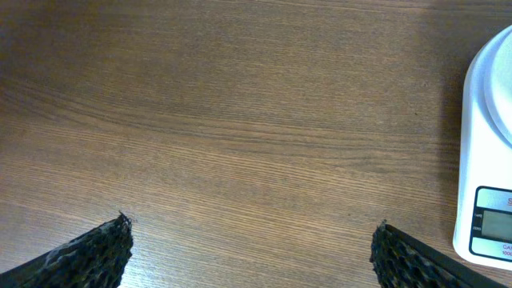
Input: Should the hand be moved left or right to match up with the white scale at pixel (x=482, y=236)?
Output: Right.
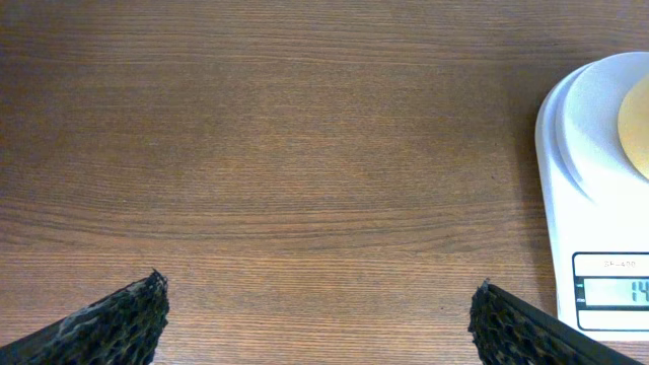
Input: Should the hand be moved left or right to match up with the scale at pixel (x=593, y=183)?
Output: Right.
